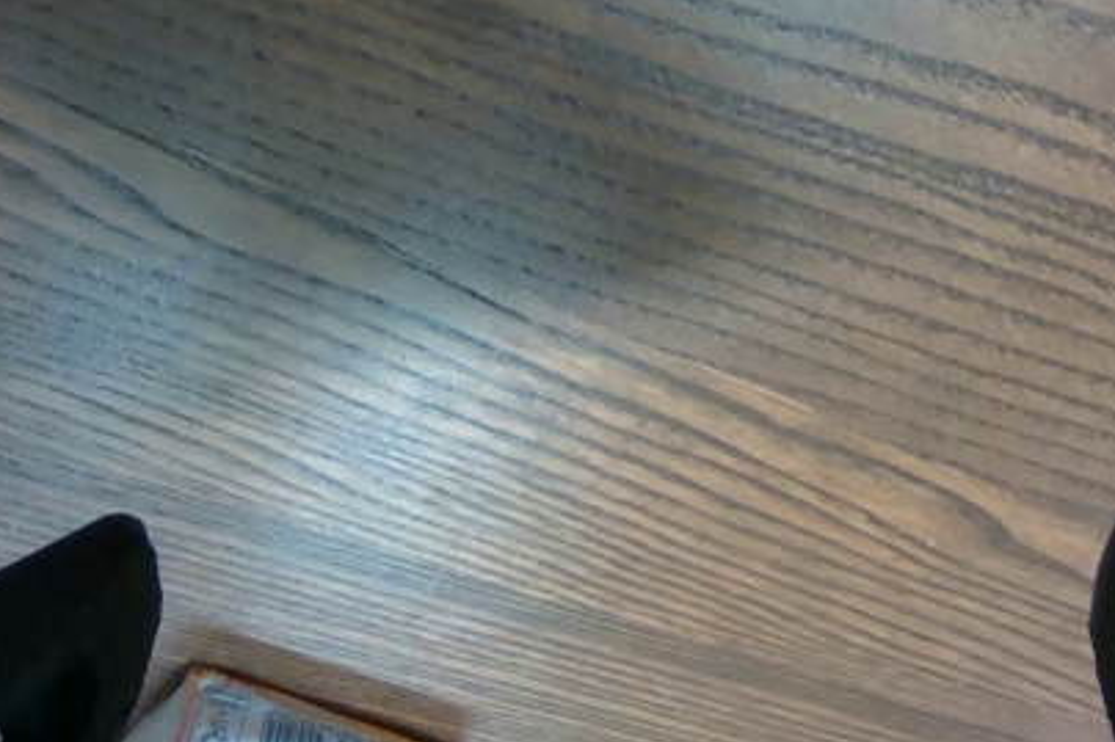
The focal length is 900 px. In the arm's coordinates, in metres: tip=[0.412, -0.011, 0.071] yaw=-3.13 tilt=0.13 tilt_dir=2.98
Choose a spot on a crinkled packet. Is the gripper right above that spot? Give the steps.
Crinkled packet: at (222, 707)
Spot straight below the gripper: (549, 239)
Error right in the picture: about -0.078 m
Error up in the picture: about -0.116 m
Picture right, in the arm's axes = (cos(yaw), sin(yaw)) = (cos(-3.13), sin(-3.13)) = (-1.000, -0.012)
Picture up, in the arm's axes = (-sin(yaw), cos(yaw)) = (0.012, -1.000)
Move = error right * picture right + error up * picture up = -0.078 * (-1.000, -0.012) + (-0.116) * (0.012, -1.000) = (0.077, 0.117) m
Target = tip + move = (0.412, -0.011) + (0.077, 0.117) = (0.489, 0.106) m
Length of the move = sqrt(0.077^2 + 0.117^2) = 0.140 m
Lined up (within 0.02 m)? 0.140 >= 0.02, so no
